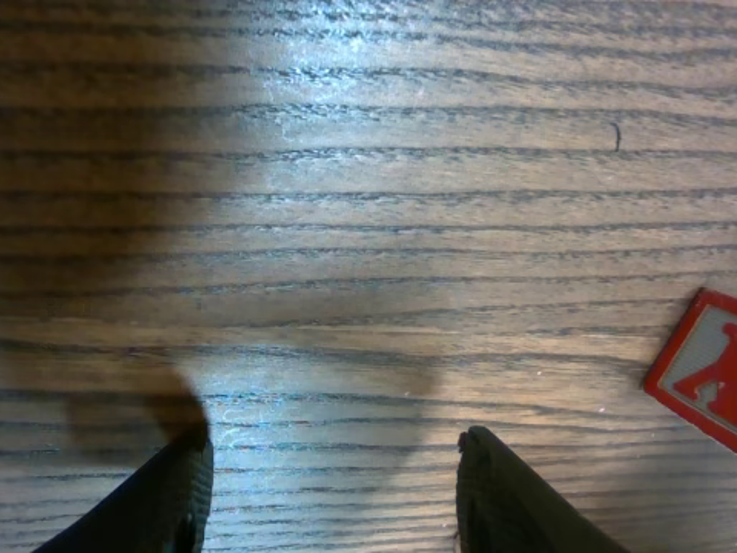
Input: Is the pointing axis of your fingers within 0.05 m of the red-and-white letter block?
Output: nope
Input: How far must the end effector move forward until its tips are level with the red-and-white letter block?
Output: Counting only the direction the gripper points, the red-and-white letter block is ahead of the jaw tips by 0.016 m.
